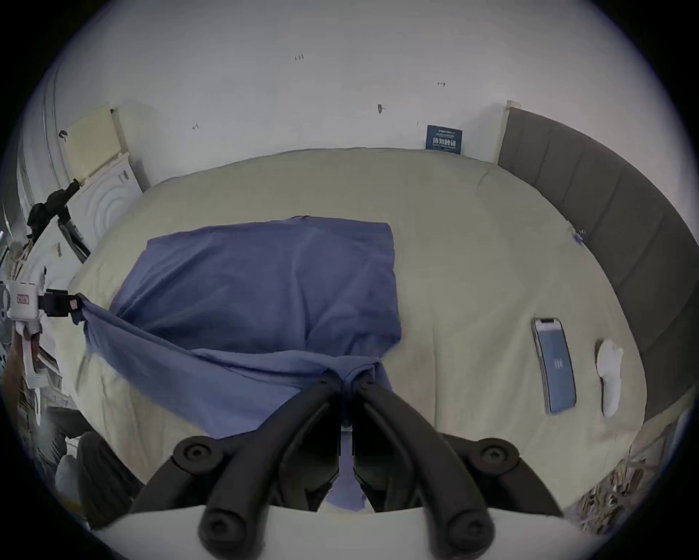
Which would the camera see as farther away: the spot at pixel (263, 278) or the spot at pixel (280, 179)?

The spot at pixel (280, 179).

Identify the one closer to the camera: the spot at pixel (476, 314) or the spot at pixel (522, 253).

The spot at pixel (476, 314).

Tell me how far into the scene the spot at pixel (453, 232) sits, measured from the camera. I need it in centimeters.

About 35.6cm.

